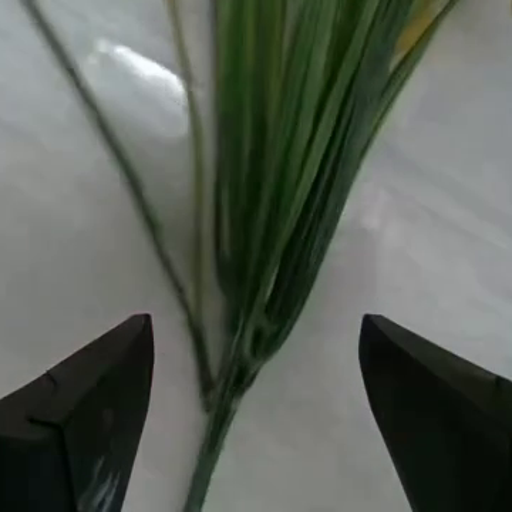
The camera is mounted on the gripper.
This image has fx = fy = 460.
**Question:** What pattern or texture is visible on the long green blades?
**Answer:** The blades show fine lengthwise lines in lighter and darker shades of green.

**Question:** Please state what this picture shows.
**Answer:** The picture shows a bunch of long, grass-like green leaves joined to a stem, lying on a pale surface between two dark gripper fingers.

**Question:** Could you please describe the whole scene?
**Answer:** A spray of narrow green leaves, possibly artificial, lies on a pale, slightly shiny surface, with its blades fanning out towards the top of the image and its stem running down to the bottom. Two thinner stems branch off to the left, and a little yellow is visible near the upper right. Two dark gripper fingers enter from the lower left and lower right corners, on either side of the stem.

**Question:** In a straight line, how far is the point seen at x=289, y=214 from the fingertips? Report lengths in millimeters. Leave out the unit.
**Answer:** 33

